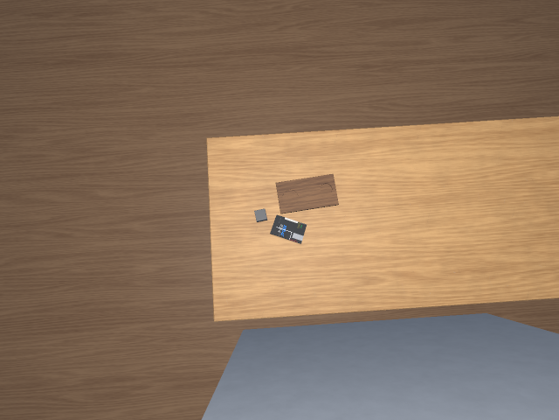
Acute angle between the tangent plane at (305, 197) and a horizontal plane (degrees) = 0
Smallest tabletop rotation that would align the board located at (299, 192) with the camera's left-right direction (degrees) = 9
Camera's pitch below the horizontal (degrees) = 83
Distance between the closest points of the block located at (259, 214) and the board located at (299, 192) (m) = 0.04
